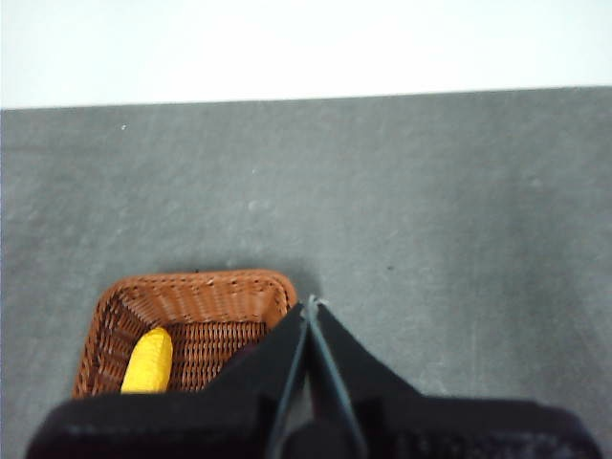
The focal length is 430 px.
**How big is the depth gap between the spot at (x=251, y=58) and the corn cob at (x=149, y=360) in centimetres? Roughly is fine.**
Estimated 18 centimeters.

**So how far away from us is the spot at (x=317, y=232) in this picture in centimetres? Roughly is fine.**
The camera is 51 centimeters from the spot at (x=317, y=232).

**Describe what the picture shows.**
A dark gripper reaches over a grey surface beside a brown woven basket that holds a yellow item resembling an ear of corn and something dark partly hidden by the gripper.

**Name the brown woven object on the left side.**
A wicker basket

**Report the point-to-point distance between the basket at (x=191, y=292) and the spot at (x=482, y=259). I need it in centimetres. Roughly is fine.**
About 32 centimeters.

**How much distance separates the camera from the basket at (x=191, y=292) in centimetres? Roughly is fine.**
Close to 43 centimeters.

